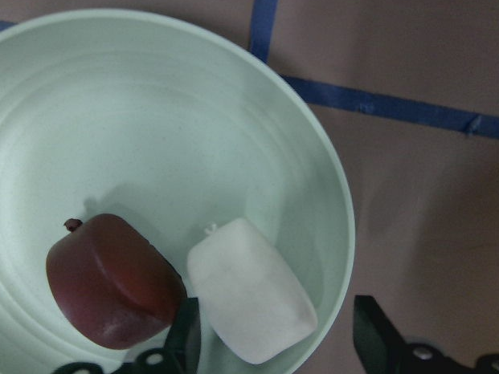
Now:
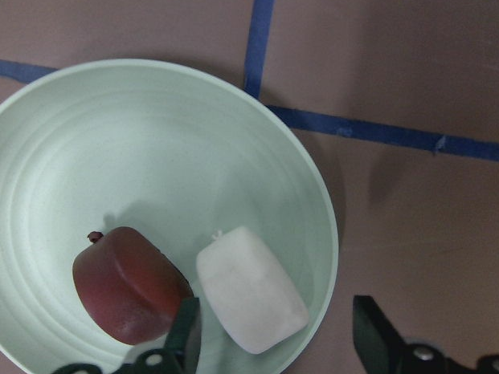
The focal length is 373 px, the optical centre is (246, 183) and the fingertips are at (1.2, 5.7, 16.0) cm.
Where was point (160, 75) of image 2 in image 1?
[148, 31]
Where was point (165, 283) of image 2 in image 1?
[153, 281]
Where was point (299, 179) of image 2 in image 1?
[311, 162]
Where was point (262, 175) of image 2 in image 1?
[268, 157]
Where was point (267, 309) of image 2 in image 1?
[269, 315]
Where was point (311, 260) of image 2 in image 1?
[322, 256]
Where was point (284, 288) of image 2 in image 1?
[289, 289]
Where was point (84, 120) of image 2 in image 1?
[59, 87]
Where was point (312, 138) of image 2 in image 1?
[328, 114]
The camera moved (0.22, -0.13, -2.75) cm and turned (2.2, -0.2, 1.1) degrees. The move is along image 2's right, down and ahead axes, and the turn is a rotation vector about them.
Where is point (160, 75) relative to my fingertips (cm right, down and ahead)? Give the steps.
Same point in image 1: (148, 31)
Lens distortion: small
With the camera's turn undone = (148, 31) rotated by (-2.2, 0.2, -1.1) degrees = (148, 49)
Disparity in y = 49 - 75 = -26 px
Pixels from centre = 49 - 183 = -134 px
Depth = (focal length * move down - pixels from centre * move ahead) / disparity = (373 * (-0.13) - (-134) * (-2.75)) / (-26) = (-48.49 - 368.5) / (-26) = -416.99 / (-26) = 16.0 cm
Right of the camera = (x - centre x) * depth / focal length = (160 - 246) * 16.0 / 373 = -3.7 cm
Down from the camera = (y - centre y) * depth / focal length = (75 - 183) * 16.0 / 373 = -4.6 cm
From the fingertips = (right, down, depth) - fingertips = (-3.7, -4.6, 16.0) - (1.2, 5.7, 16.0) = (-4.9, -10.3, 0.0) cm
Would the fingertips close on that exact spot? no
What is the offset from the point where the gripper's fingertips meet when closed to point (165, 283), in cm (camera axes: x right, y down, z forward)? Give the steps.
Same point in image 1: (153, 281)
Lens distortion: small
With the camera's turn undone = (153, 281) rotated by (-2.2, 0.2, -1.1) degrees = (155, 298)
Disparity in y = 298 - 283 = 15 px
Pixels from centre = 298 - 183 = 115 px
Depth = (focal length * move down - pixels from centre * move ahead) / disparity = (373 * (-0.13) - 115 * (-2.75)) / 15 = (-48.49 - (-316.25)) / 15 = 267.76 / 15 = 17.9 cm
Right of the camera = (x - centre x) * depth / focal length = (165 - 246) * 17.9 / 373 = -3.9 cm
Down from the camera = (y - centre y) * depth / focal length = (283 - 183) * 17.9 / 373 = 4.8 cm
From the fingertips = (right, down, depth) - fingertips = (-3.9, 4.8, 17.9) - (1.2, 5.7, 16.0) = (-5.1, -0.9, 1.9) cm
Would the fingertips close on that exact spot? no
